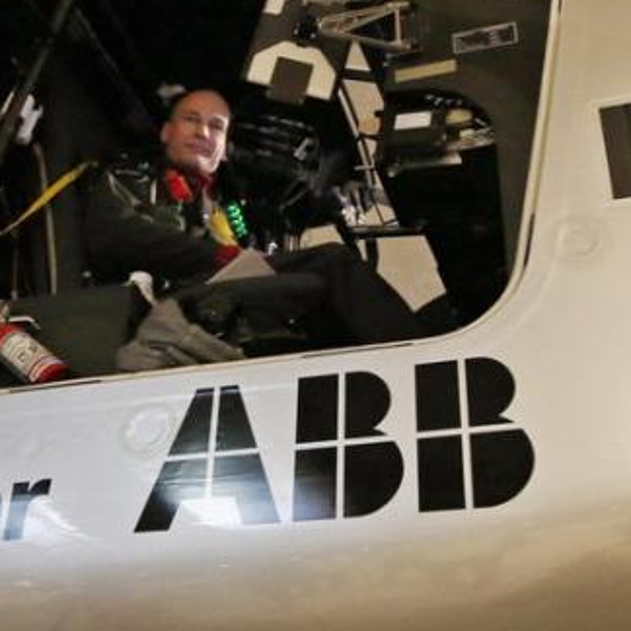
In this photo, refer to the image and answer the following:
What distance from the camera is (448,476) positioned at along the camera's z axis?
1.21m

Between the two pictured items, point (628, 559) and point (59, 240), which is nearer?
point (628, 559)

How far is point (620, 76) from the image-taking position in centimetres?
153

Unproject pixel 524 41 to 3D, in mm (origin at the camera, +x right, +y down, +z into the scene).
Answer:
(342, -446, 1818)

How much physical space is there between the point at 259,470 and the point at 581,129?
0.63m

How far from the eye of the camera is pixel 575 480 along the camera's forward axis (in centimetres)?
117

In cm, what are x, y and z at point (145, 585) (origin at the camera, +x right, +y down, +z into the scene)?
(-20, 32, 126)

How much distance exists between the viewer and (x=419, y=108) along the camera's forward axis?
195 cm

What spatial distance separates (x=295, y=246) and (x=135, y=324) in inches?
42.4

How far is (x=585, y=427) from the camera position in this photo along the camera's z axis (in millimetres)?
1201

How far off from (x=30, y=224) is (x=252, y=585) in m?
1.13

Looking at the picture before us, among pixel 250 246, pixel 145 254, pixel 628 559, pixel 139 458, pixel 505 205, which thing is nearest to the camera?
pixel 628 559

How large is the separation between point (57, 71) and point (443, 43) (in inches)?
35.9

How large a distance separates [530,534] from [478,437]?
5.0 inches

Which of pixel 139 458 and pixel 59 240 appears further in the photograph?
pixel 59 240

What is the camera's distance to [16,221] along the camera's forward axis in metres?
2.07

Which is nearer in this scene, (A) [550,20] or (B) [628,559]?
(B) [628,559]

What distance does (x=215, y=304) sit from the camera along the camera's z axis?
1704 mm

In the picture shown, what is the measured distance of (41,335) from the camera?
1.71 m

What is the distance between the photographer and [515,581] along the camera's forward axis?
45.7 inches

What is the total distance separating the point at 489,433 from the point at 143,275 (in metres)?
0.79

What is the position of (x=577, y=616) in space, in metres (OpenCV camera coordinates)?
(0.28, 0.32, 1.15)

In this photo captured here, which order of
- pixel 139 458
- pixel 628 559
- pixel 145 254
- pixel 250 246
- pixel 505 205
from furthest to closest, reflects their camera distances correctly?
pixel 250 246 → pixel 145 254 → pixel 505 205 → pixel 139 458 → pixel 628 559
